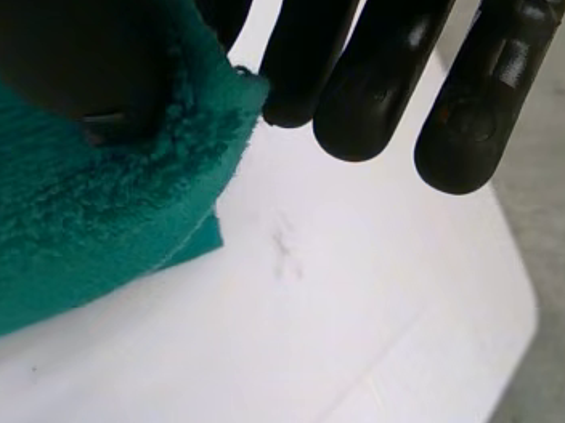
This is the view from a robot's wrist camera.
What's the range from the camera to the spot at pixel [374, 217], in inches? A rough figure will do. 21 in
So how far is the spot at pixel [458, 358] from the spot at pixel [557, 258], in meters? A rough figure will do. 0.23 m
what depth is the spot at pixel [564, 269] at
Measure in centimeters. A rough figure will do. 72 cm
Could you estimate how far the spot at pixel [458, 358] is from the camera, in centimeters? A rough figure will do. 57 cm
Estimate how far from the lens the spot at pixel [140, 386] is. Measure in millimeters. 322 mm
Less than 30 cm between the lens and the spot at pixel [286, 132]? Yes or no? no
